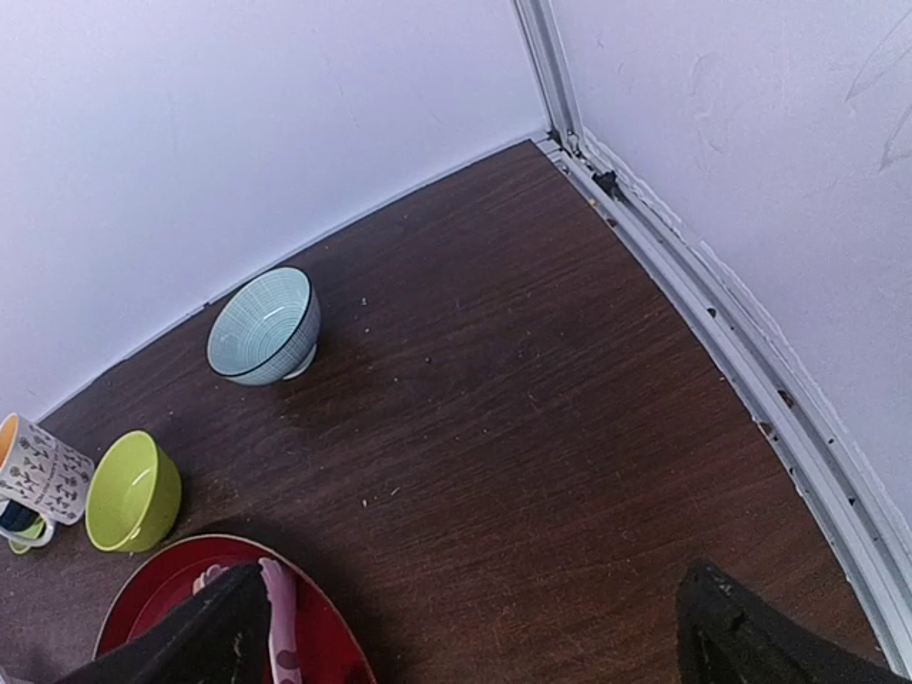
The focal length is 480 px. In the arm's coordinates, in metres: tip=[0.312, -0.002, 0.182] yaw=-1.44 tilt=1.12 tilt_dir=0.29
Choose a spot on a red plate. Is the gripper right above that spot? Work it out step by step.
Red plate: pixel (331, 656)
Going straight down, the gripper lands at: (579, 633)
Gap right in the picture ≈ -0.152 m
Gap up in the picture ≈ -0.012 m
Picture right, in the arm's axes = (cos(yaw), sin(yaw)) = (cos(-1.44), sin(-1.44)) = (0.130, -0.991)
Picture up, in the arm's axes = (-sin(yaw), cos(yaw)) = (0.991, 0.130)
Move = gap right × picture right + gap up × picture up = -0.152 × (0.130, -0.991) + (-0.012) × (0.991, 0.130) = (-0.032, 0.149) m
Goal = tip + move = (0.312, -0.002) + (-0.032, 0.149) = (0.280, 0.147) m
Length of the move = √((-0.032)² + 0.149²) = 0.152 m
Lined up (within 0.02 m)? 0.152 ≥ 0.02, so no
